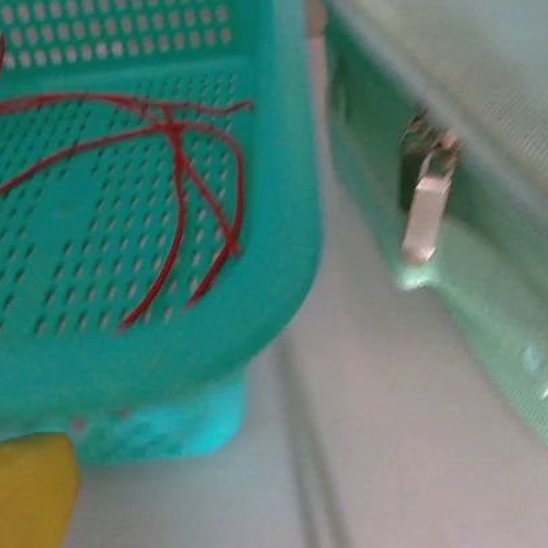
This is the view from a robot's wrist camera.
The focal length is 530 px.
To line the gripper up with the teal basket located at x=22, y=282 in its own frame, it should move 14.2 centimetres left and 3.6 centimetres down.
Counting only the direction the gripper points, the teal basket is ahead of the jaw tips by 13.8 centimetres.
